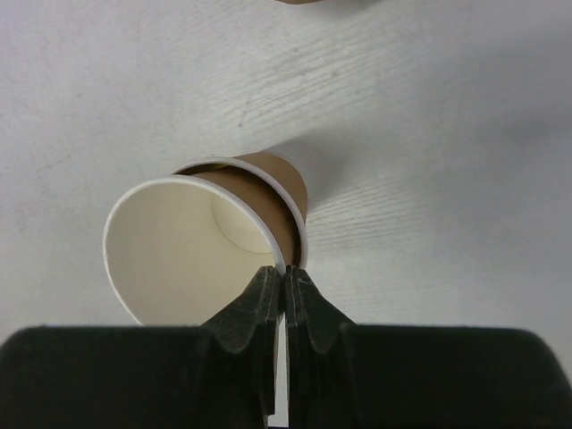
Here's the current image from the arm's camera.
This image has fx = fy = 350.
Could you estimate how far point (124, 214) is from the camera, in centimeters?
15.6 cm, roughly.
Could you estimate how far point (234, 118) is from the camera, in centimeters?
25.3 cm, roughly.
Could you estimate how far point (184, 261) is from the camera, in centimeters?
19.7 cm, roughly.
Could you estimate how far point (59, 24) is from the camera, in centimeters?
27.1 cm, roughly.
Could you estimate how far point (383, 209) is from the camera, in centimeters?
24.2 cm, roughly.
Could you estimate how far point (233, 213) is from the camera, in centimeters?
20.8 cm, roughly.
